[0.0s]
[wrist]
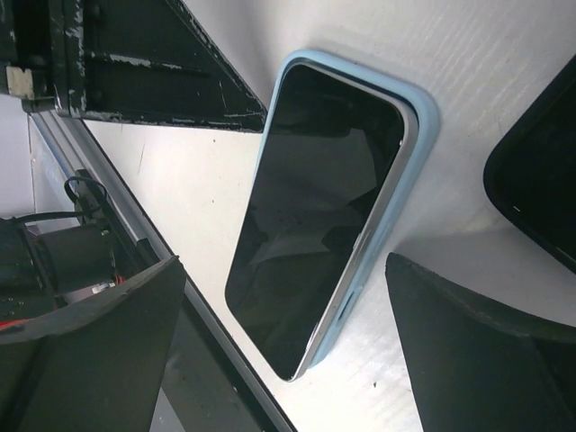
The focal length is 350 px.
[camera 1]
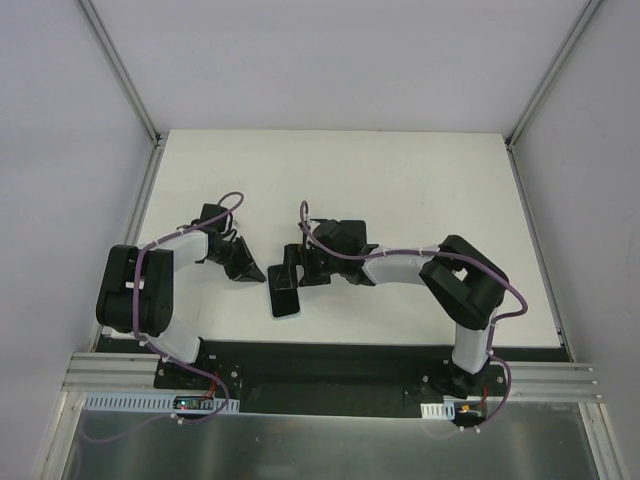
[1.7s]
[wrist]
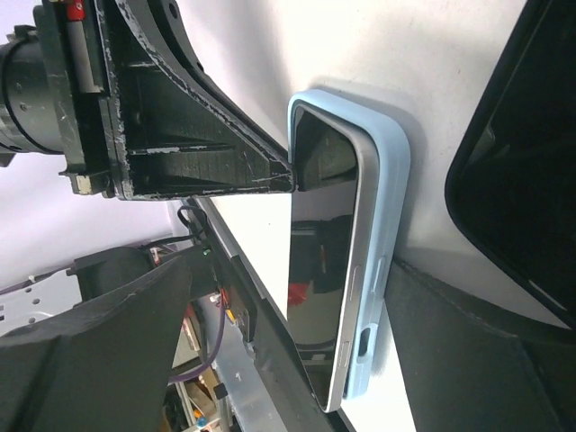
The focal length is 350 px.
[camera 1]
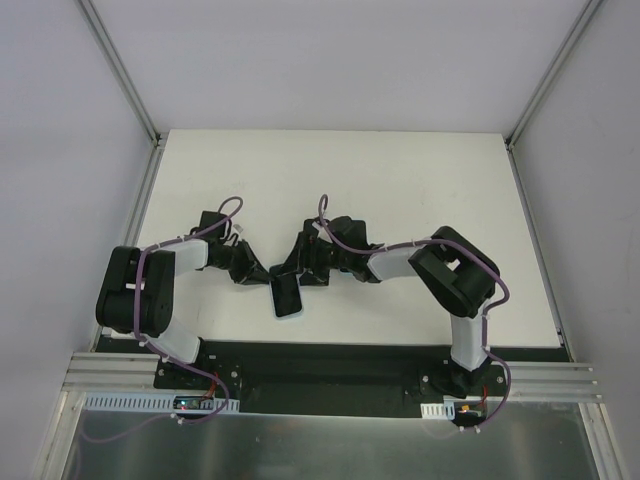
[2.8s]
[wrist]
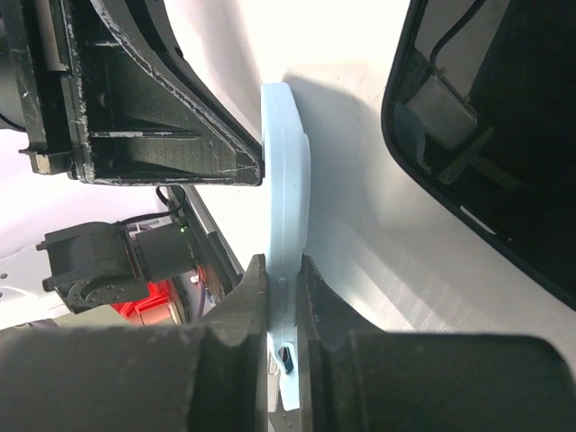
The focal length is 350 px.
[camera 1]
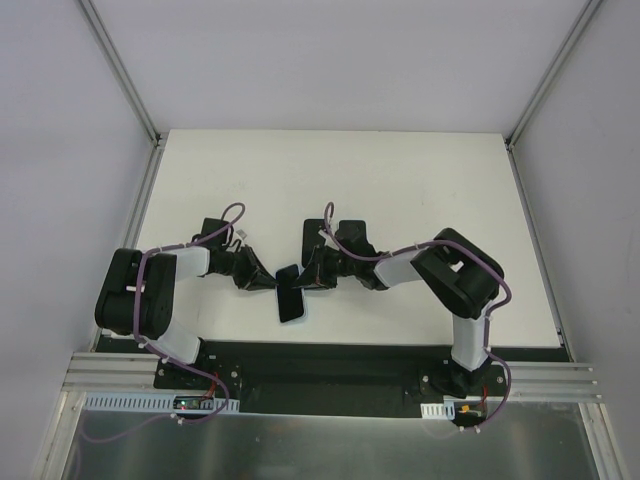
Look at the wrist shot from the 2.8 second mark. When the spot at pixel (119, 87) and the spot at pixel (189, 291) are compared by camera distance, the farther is the spot at pixel (189, 291).
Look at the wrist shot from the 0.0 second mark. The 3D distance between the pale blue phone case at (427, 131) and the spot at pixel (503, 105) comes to 1 in.
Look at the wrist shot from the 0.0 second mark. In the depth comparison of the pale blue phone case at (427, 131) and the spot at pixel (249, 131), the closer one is the pale blue phone case at (427, 131).
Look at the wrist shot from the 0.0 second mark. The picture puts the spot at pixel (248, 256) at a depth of 8 in.
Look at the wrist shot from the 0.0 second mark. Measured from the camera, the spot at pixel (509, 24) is 4 in away.
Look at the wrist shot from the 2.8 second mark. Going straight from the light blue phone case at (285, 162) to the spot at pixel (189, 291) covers 23 in.
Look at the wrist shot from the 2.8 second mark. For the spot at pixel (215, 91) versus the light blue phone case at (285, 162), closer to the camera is the light blue phone case at (285, 162).
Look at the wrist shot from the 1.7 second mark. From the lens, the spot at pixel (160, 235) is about 31 in away.
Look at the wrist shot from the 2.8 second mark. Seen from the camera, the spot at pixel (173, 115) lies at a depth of 6 in.
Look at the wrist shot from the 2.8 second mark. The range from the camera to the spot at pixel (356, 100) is 5 in.
